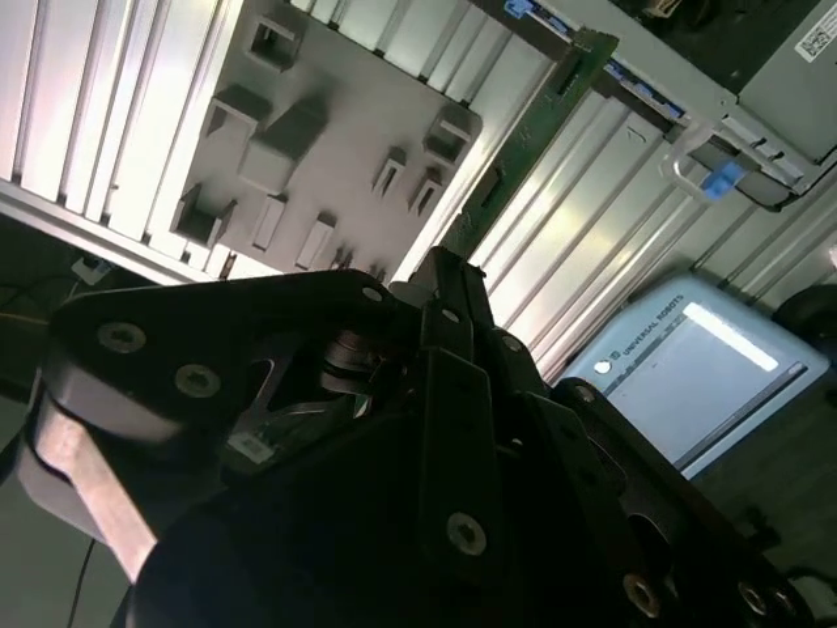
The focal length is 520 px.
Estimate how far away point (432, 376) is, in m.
0.094
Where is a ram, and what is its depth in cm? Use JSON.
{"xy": [523, 158], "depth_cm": 16.7}
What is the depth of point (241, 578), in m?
0.055
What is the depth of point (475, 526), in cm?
6.8
